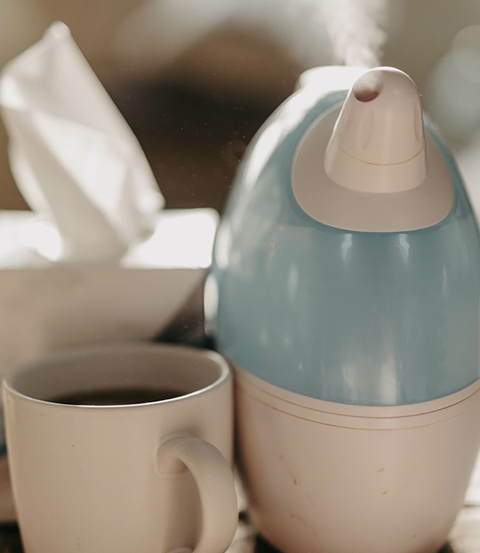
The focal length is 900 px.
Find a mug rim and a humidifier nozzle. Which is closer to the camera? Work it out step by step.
Mug rim: pixel (117, 351), depth ≈ 38.0 cm
Humidifier nozzle: pixel (378, 134), depth ≈ 32.1 cm
Depths: 32.1 < 38.0
Closer to the camera: humidifier nozzle
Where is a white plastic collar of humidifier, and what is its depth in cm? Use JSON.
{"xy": [373, 163], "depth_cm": 32.6}
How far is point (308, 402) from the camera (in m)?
0.336
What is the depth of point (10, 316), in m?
0.399
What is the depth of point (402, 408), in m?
0.329
